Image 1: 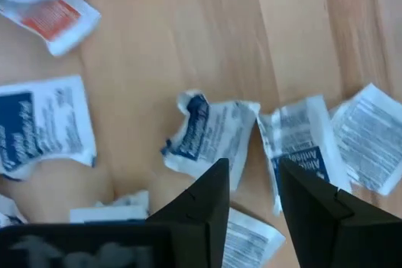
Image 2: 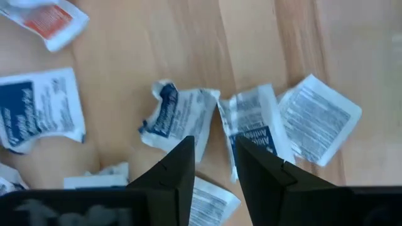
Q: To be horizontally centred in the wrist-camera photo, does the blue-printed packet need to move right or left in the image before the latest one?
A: right
